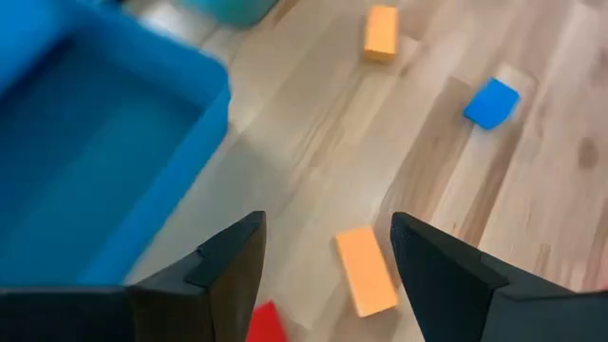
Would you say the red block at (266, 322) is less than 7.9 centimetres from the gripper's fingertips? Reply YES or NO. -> NO
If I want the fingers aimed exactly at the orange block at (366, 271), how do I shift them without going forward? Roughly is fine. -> Right 4 centimetres and down 9 centimetres
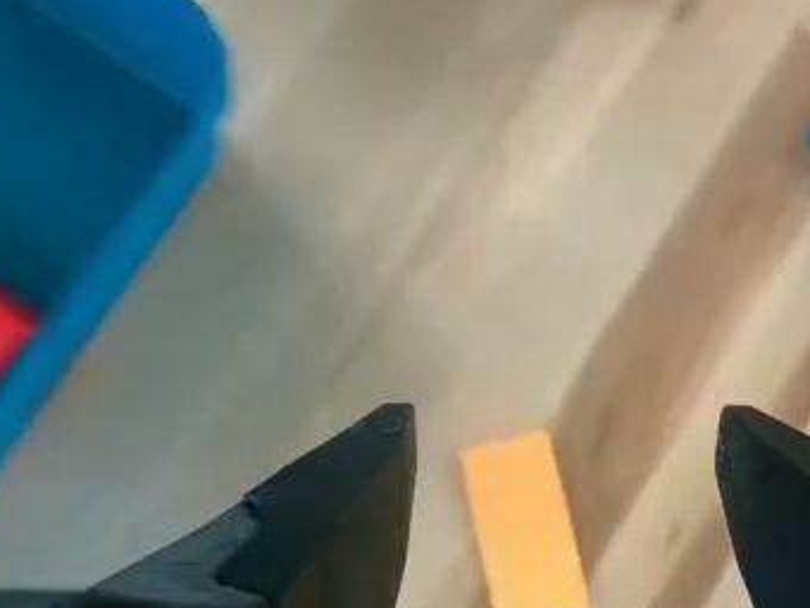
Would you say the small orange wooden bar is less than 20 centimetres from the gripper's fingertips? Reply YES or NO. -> YES
